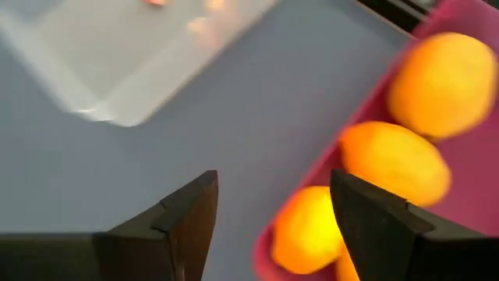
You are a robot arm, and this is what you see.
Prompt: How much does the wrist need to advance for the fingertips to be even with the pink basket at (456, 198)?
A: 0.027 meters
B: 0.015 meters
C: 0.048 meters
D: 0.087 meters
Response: D

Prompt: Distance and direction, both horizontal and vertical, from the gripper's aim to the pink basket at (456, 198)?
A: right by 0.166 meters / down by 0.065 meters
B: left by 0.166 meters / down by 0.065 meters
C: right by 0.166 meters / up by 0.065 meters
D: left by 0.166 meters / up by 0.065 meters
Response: A

